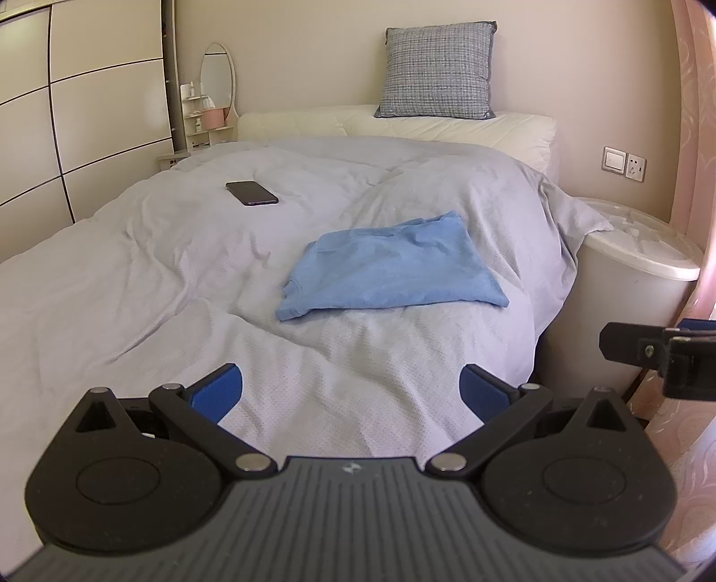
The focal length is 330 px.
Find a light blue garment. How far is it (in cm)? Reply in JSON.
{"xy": [421, 261], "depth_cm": 46.4}
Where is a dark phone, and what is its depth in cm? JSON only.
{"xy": [249, 193], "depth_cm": 66.7}
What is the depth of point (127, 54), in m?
1.232
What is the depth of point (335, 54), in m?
1.118
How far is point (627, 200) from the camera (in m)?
0.823
